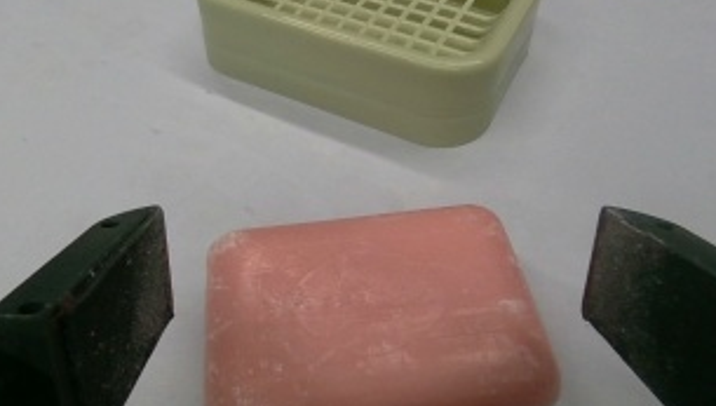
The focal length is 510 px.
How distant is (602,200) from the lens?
0.169 metres

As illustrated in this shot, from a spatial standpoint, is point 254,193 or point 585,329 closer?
point 585,329

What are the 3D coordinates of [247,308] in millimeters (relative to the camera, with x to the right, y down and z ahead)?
(-25, 24, 114)

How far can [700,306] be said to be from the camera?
0.241 feet

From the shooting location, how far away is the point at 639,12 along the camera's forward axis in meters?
0.236

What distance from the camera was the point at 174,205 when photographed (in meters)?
0.167

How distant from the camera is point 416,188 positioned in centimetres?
17.2

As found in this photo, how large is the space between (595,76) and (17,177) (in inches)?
8.72

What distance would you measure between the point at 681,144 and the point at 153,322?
18.4 cm

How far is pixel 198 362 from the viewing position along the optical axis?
13.6 cm

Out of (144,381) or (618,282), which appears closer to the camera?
(618,282)

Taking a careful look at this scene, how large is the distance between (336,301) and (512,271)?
42mm

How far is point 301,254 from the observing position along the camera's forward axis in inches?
4.81

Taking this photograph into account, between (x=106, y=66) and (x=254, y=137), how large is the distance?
0.081m

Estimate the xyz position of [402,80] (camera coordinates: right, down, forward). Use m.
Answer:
(0.014, -0.040, 0.169)

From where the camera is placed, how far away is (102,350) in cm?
7.1

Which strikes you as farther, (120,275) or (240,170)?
(240,170)

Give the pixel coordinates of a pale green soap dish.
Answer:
(372, 29)
